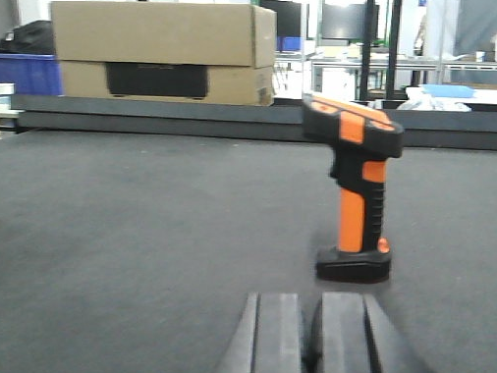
Would you mind estimating how wide the large carton located at [157, 51] is? -> approximately 21.9 cm
Which of these is closer to the viewer: the large carton located at [157, 51] or the dark grey mat located at [142, 272]? -> the dark grey mat
longest dimension the large carton located at [157, 51] -> approximately 52.0 cm
Depth of the orange-handled scanner gun located at [357, 198] from the viewer? -> approximately 47.4 cm
Calculate the distance from the large carton located at [157, 51] to the dark grey mat located at [142, 272]. -> approximately 76.7 cm
